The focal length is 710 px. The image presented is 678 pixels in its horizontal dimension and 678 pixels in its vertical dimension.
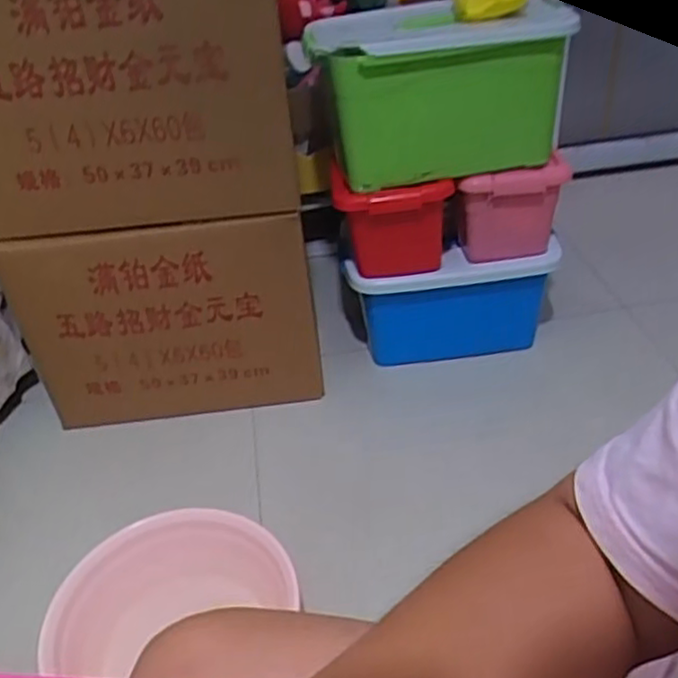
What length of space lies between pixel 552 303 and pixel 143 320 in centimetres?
83.3

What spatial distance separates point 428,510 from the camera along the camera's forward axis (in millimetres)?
1475

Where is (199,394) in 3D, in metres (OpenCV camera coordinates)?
(-0.264, 0.106, 1.344)

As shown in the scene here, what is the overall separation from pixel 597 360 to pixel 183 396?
866 mm

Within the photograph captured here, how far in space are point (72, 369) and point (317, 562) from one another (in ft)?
2.01

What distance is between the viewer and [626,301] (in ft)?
5.08

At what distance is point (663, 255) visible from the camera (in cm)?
186.5

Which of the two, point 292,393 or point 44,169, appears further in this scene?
point 292,393

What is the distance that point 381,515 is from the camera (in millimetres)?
1454

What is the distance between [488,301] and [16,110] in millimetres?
859

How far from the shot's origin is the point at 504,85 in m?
1.11

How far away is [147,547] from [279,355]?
16.54 inches

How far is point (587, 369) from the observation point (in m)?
1.51

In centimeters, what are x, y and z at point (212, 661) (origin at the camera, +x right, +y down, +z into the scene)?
(-8.1, 20.6, 45.2)

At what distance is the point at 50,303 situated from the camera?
1.22m

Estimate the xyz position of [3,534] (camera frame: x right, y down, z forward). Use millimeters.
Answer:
(-600, 350, 1267)

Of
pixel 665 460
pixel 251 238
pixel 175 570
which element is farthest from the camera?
pixel 251 238

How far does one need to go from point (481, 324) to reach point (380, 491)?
1.307ft

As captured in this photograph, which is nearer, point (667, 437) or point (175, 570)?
point (667, 437)

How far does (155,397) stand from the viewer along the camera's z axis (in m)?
1.34

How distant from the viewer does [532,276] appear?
1.32 m

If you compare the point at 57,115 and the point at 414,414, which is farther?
the point at 414,414

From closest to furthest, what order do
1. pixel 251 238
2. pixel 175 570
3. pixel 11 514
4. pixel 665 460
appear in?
pixel 665 460
pixel 175 570
pixel 251 238
pixel 11 514
